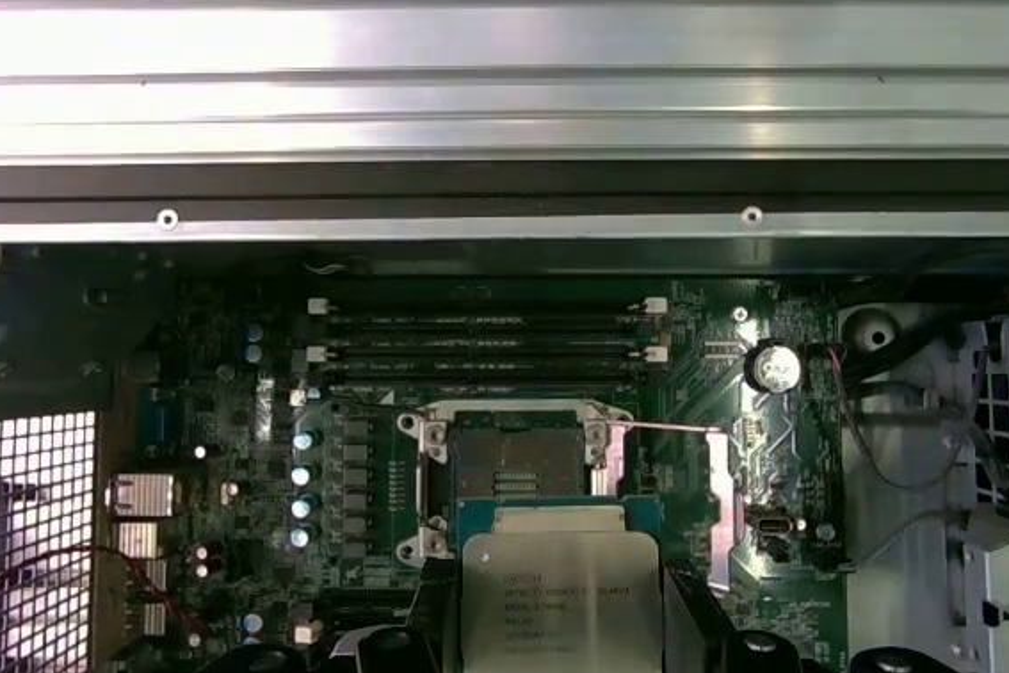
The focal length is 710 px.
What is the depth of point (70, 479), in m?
0.261
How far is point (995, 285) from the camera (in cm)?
30.6
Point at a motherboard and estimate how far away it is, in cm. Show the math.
Location: (324, 417)
Opposite edges: (131, 462), (841, 474)
Size in the image = √((841 - 131)² + (474 - 462)²) = 710 px
Actual size ≈ 30.4 cm
Depth = focal length · actual size / size in the image = 710 · 30.4 / 710 = 30.4 cm
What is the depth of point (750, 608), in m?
0.301
